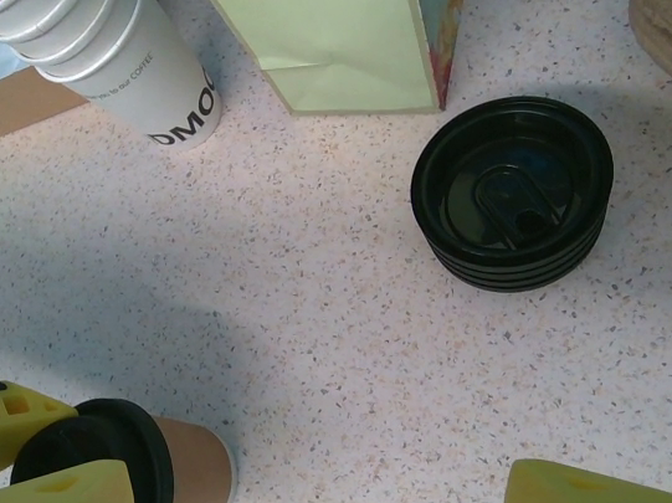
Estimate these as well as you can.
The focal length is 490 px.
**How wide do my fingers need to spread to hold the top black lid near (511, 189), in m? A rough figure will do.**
About 0.09 meters across.

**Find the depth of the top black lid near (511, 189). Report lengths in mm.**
It's 241 millimeters away.

